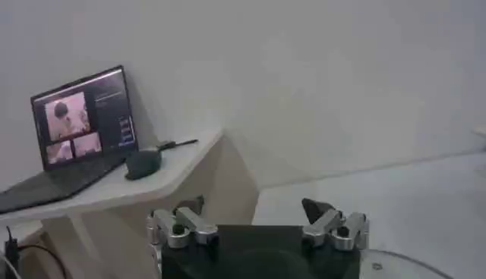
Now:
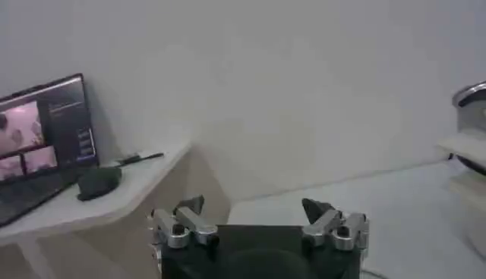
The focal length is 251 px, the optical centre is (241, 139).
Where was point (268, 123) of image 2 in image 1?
[296, 112]
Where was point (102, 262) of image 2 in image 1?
[139, 240]
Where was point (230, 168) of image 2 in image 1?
[258, 155]
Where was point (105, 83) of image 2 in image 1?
[143, 74]
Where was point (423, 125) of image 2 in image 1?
[459, 114]
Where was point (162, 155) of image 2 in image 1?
[196, 141]
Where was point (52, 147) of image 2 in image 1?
[97, 133]
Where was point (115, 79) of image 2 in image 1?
[152, 70]
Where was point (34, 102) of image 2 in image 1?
[81, 93]
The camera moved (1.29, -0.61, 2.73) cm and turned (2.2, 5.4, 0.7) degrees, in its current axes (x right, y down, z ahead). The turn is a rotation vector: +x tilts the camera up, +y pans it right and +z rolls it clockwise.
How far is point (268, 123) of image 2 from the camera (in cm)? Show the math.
Match in image 1: (296, 112)
Lens distortion: small
Without the rotation = (296, 112) rotated by (-2.2, -5.4, -0.7) degrees = (271, 122)
Shift in x = 271 - 268 = 3 px, too small to triangulate
Depth ~ 63.3 cm
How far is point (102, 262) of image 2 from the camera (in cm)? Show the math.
Match in image 1: (139, 240)
Lens distortion: small
Without the rotation = (139, 240) rotated by (-2.2, -5.4, -0.7) degrees = (110, 258)
Shift in x = 110 - 102 = 8 px, too small to triangulate
Depth ~ 82.8 cm
